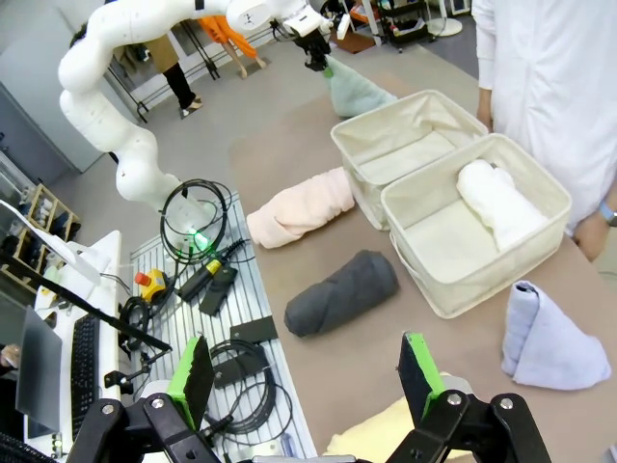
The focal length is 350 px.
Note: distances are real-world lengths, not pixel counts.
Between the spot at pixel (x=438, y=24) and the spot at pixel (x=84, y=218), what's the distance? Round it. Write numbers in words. four hundred two centimetres
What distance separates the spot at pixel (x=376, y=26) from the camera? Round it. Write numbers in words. two hundred seventy-six centimetres
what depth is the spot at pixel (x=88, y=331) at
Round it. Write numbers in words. ninety-six centimetres
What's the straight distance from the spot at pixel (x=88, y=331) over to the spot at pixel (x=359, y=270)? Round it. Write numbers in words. ninety-two centimetres
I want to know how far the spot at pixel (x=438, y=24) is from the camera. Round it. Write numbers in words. two hundred sixty-eight centimetres
